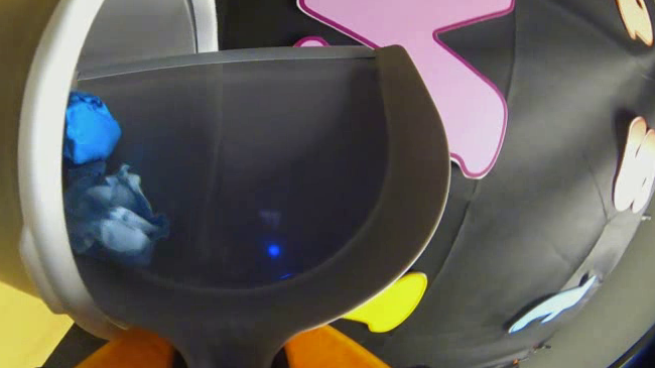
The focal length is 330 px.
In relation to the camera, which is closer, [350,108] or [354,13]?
[350,108]

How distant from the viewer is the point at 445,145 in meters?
0.144

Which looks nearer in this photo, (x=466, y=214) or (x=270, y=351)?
(x=270, y=351)

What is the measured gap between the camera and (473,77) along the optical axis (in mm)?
380

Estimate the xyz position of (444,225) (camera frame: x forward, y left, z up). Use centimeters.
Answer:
(46.9, -18.3, -7.1)

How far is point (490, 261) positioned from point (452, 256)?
3.26 inches

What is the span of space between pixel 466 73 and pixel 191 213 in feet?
1.275

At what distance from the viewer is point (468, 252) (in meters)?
0.495

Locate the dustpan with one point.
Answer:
[274, 194]

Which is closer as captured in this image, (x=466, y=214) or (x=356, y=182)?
(x=356, y=182)

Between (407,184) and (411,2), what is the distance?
321mm

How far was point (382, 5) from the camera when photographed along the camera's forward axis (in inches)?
13.54

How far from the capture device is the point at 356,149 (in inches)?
6.39

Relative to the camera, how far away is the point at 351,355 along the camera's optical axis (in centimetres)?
9.6

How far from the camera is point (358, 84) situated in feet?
0.546

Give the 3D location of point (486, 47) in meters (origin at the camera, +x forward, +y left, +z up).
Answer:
(0.365, -0.232, 0.191)

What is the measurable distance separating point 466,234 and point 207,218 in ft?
1.463

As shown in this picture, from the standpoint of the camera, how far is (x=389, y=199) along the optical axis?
0.161 meters
